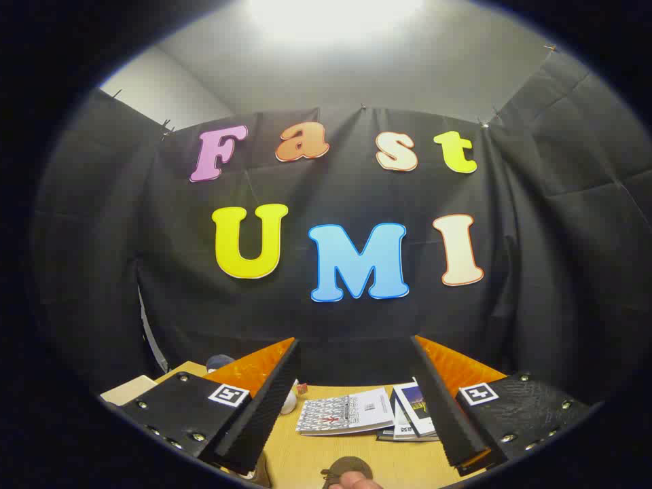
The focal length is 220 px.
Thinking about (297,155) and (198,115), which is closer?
(297,155)

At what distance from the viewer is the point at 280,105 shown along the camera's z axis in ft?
3.655

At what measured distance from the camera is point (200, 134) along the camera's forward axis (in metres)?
1.016

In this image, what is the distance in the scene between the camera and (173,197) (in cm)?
93.6

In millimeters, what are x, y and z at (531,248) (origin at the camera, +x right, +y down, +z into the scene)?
(762, 5, 572)

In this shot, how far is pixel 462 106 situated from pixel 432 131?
0.478 m

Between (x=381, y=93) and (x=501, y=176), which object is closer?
(x=501, y=176)

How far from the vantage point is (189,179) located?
3.134ft

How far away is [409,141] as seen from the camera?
90.6 centimetres

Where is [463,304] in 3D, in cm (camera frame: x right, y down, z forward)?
(52.2, 26.4, 70.8)

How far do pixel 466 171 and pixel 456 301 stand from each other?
0.677m

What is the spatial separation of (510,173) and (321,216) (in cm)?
88.6

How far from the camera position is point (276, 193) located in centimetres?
89.5

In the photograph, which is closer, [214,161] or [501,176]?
[501,176]

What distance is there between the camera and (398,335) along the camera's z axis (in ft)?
2.352

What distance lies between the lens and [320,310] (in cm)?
77.1

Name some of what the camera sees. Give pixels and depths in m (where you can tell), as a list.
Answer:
- black cloth back wall [350,325]: 0.745 m
- grey patterned booklet [343,412]: 0.388 m
- pale flat board [127,388]
- desk [309,458]

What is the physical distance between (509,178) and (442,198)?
0.371m
